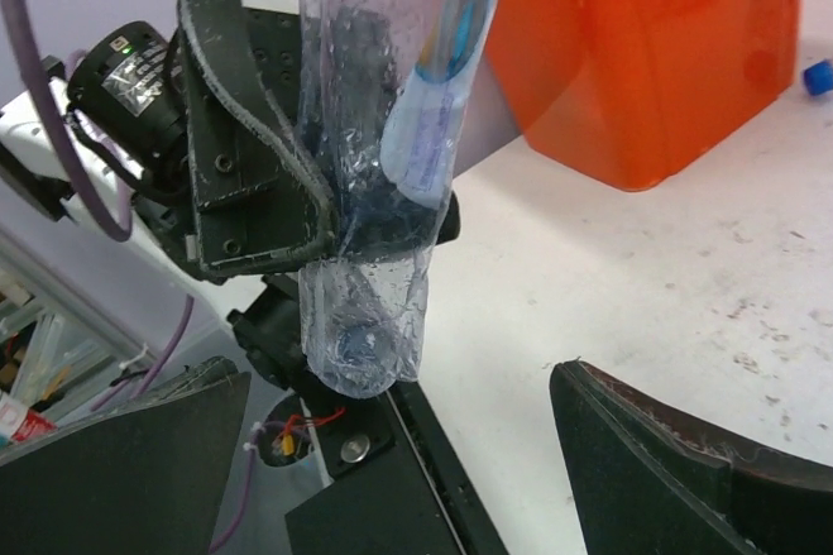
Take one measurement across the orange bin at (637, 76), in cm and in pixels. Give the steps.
Actual size ≈ 29.2 cm
Opposite edges: (506, 95), (778, 95)
Size in the image = 778 - 506 = 272 px
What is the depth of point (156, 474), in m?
0.097
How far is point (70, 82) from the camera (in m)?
0.254
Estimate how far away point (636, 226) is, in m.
0.551
